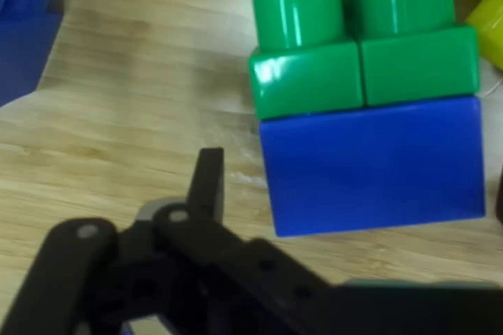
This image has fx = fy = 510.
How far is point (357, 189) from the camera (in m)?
0.159
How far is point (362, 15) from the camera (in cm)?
15.6
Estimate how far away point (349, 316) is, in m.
0.077
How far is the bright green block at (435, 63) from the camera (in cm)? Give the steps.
Real size ≈ 3.3 cm
Edge pixels: (363, 72), (477, 58)
Size in pixels = √((477 − 363)² + (72 − 58)²) = 115 px
Depth = focal length × real size / size in pixels = 510 × 3.3 / 115 = 14.6 cm
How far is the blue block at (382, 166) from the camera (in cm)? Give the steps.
Real size ≈ 6.5 cm
Edge pixels: (267, 179), (481, 155)
Size in pixels = √((481 − 267)² + (179 − 155)²) = 215 px
Depth = focal length × real size / size in pixels = 510 × 6.5 / 215 = 15.4 cm
